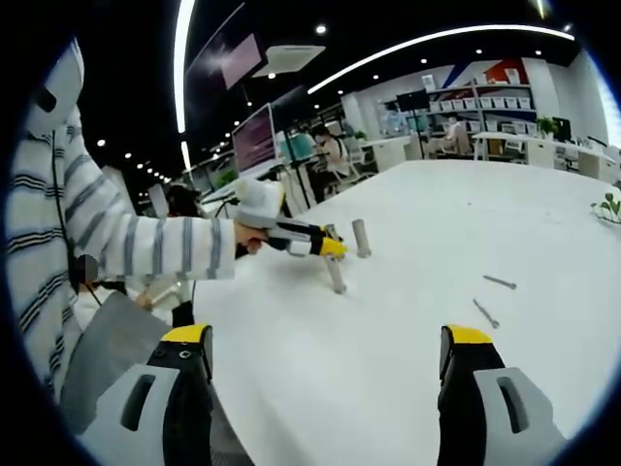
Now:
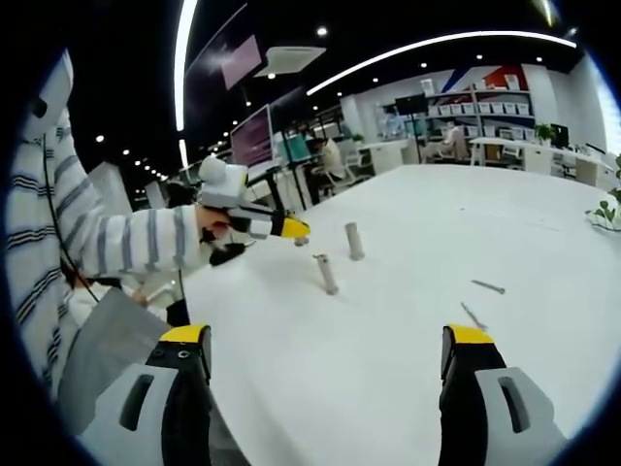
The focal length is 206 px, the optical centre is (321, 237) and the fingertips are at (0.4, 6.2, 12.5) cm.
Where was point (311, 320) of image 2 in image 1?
[319, 320]
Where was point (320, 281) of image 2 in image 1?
[328, 279]
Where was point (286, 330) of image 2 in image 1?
[293, 330]
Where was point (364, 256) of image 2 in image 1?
[371, 254]
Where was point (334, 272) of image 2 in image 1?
[341, 270]
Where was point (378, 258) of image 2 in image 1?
[386, 255]
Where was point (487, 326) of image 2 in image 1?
[498, 322]
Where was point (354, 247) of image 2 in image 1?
[361, 244]
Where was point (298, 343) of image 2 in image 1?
[305, 343]
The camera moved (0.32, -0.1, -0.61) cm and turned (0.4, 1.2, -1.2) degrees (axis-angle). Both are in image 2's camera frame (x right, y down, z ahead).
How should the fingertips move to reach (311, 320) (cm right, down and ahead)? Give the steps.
In image 1: (319, 320)
Lens distortion: small
Without the rotation = (319, 320) rotated by (-0.4, -1.2, 1.2) degrees = (313, 322)
Disparity in x = 313 - 311 = 2 px, too small to triangulate
Estimated depth ≈ 25.8 cm
Right of the camera ≈ -1.2 cm
Down from the camera ≈ 11.1 cm
From the fingertips = (right, down, depth) - fingertips = (-1.2, 11.1, 25.8) - (0.4, 6.2, 12.5) = (-1.6, 4.9, 13.3) cm
Between the fingers? no
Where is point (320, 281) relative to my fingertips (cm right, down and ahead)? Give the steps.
In image 1: (328, 279)
Lens distortion: small
Without the rotation = (328, 279) rotated by (-0.4, -1.2, 1.2) degrees = (323, 281)
Disparity in x = 323 - 320 = 3 px, too small to triangulate
Estimated depth ≈ 33.5 cm
Right of the camera = (x - centre x) × depth / focal length = (320 - 321) × 33.5 / 206 = -0.2 cm
Down from the camera = (y - centre y) × depth / focal length = (281 - 237) × 33.5 / 206 = 7.2 cm
From the fingertips = (right, down, depth) - fingertips = (-0.2, 7.2, 33.5) - (0.4, 6.2, 12.5) = (-0.6, 1.0, 21.0) cm
Between the fingers? no
